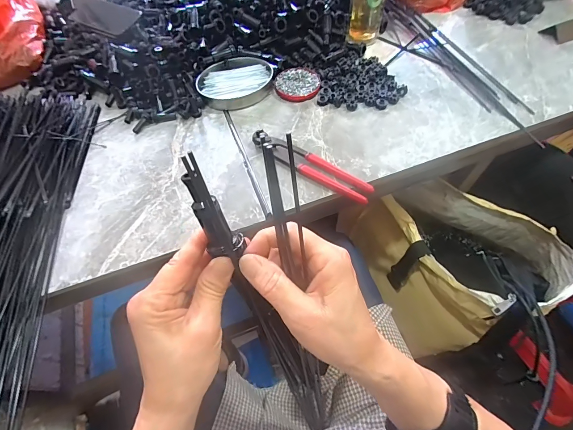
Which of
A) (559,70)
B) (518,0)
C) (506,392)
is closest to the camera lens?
(559,70)

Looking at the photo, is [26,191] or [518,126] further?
[518,126]

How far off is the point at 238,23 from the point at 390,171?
417mm

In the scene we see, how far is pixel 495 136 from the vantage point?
47.7 centimetres

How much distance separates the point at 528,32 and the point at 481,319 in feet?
1.860

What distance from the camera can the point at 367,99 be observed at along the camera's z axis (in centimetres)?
52.2

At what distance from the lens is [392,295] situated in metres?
0.672

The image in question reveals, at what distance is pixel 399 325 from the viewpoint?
69.3cm

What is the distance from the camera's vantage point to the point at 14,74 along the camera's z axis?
0.571 meters

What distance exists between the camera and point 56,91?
1.826ft

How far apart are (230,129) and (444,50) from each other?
421 mm

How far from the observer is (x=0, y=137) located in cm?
43.6

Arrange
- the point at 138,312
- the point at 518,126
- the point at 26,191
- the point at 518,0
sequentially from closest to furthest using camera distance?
the point at 138,312 < the point at 26,191 < the point at 518,126 < the point at 518,0

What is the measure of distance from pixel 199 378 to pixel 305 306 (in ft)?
0.291

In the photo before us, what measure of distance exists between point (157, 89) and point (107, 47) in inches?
6.73

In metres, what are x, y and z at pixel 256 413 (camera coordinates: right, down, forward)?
(-0.047, 0.306, 0.473)

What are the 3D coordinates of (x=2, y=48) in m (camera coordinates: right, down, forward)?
(-0.514, -0.302, 0.555)

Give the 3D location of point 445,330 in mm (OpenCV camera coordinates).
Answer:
(320, 233, 616)

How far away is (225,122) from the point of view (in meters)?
0.522

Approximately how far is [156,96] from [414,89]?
44.8 cm

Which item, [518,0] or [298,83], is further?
[518,0]

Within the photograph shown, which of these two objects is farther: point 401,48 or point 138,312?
point 401,48

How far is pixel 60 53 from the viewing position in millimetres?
591
